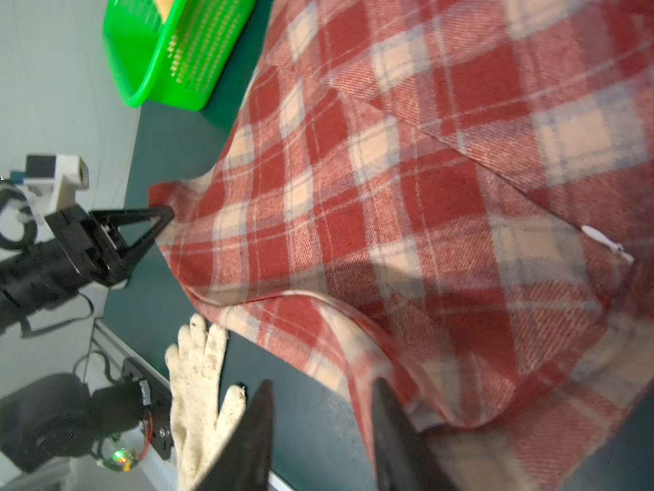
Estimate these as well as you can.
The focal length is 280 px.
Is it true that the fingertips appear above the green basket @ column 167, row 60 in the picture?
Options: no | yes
no
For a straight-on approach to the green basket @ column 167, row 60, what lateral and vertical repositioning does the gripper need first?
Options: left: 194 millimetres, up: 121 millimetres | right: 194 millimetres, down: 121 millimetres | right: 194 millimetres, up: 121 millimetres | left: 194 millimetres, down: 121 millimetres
left: 194 millimetres, up: 121 millimetres
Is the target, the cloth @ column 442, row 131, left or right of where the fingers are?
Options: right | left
right
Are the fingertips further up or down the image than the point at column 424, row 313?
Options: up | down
down
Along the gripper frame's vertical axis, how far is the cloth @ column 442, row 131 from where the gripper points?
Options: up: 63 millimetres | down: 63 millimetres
up: 63 millimetres
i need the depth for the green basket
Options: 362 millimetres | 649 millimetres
362 millimetres
